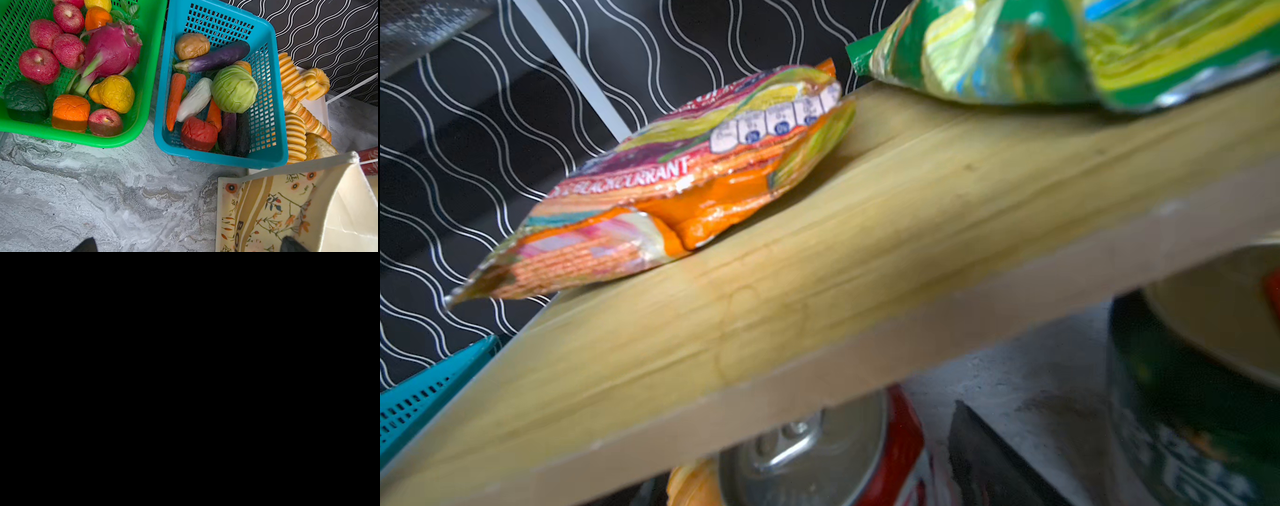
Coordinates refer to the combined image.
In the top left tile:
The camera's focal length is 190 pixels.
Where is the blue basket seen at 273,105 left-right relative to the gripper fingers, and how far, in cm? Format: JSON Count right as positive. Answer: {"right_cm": 18.8}
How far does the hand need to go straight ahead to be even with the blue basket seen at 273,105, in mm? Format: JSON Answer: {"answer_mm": 342}
